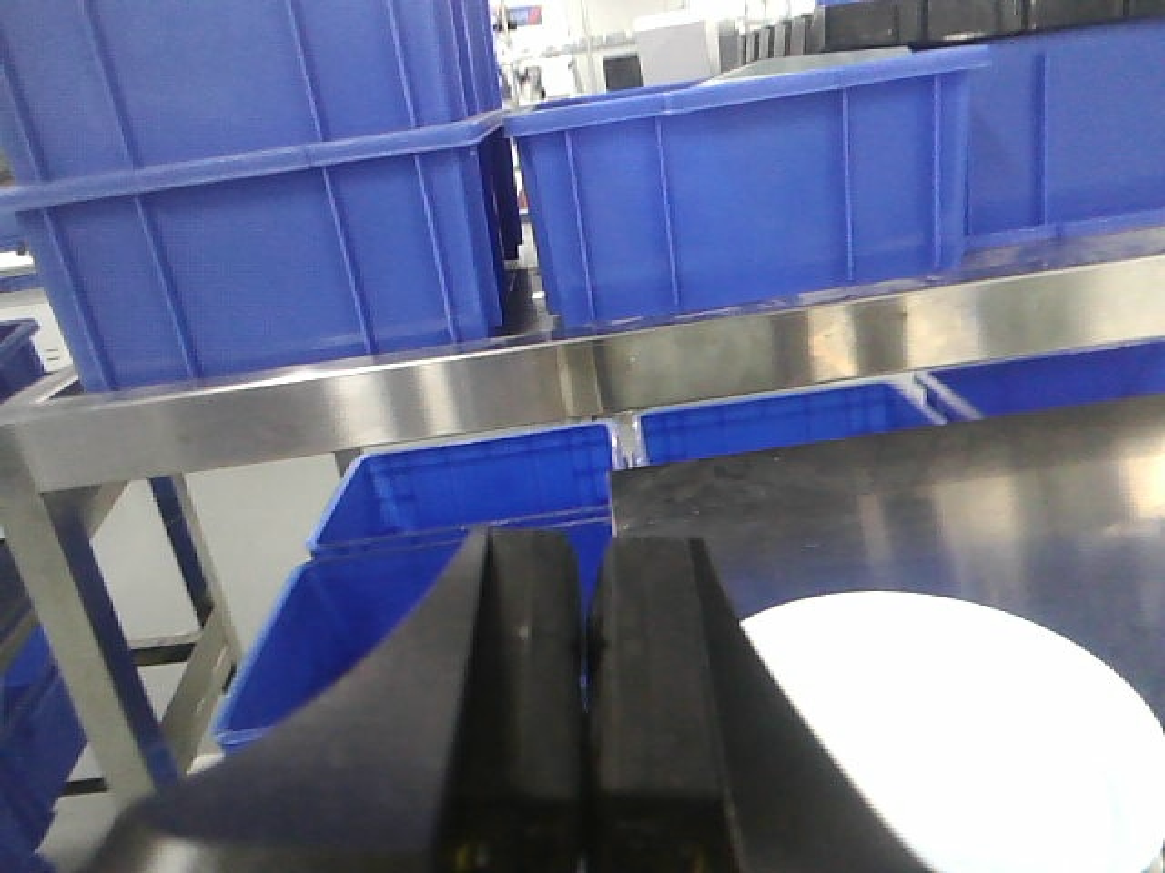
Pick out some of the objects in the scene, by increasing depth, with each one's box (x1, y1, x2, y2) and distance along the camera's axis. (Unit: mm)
- white plate: [743, 593, 1165, 873]; 366 mm
- metal shelf: [613, 396, 1165, 718]; 516 mm
- blue plastic bin: [0, 0, 501, 182]; 625 mm
- metal shelf: [0, 231, 1165, 800]; 657 mm
- blue plastic bin: [0, 113, 501, 391]; 668 mm
- blue plastic bin: [506, 47, 990, 327]; 674 mm
- blue plastic bin: [968, 20, 1165, 247]; 762 mm
- blue plastic bin: [488, 133, 524, 260]; 809 mm
- blue plastic bin: [215, 520, 610, 753]; 1145 mm
- blue plastic bin: [641, 384, 937, 464]; 1334 mm
- blue plastic bin: [309, 424, 613, 557]; 1439 mm

